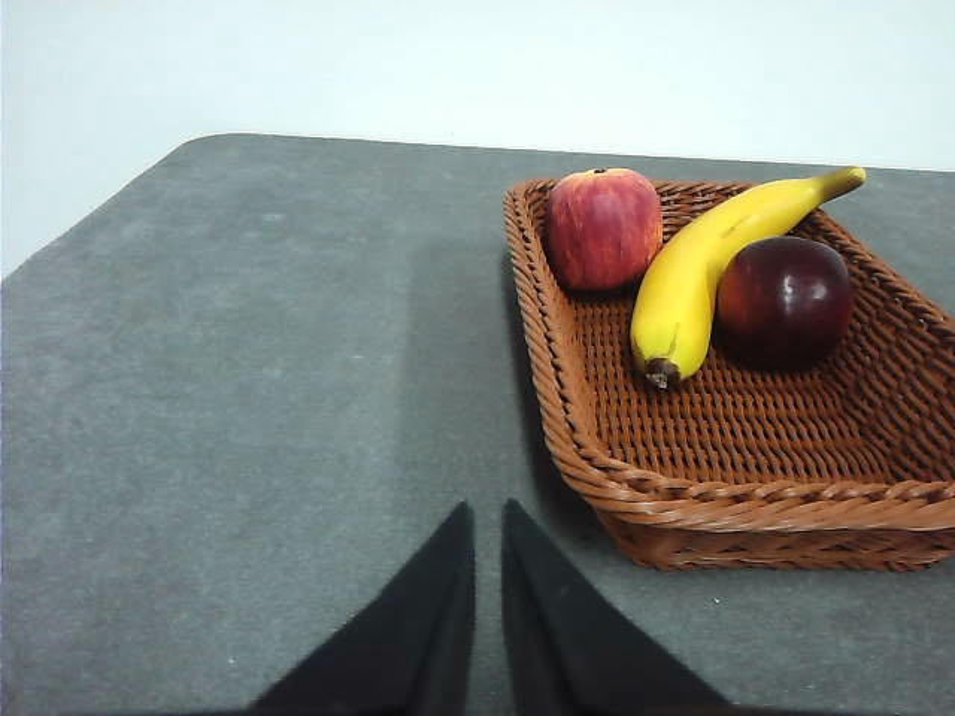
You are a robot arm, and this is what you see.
[INFO] the dark purple-maroon fruit seen at (784, 294) camera distance: 0.320 m
[INFO] the red apple seen at (605, 217) span across: 0.064 m
[INFO] camera range to the red apple seen at (605, 217): 0.364 m
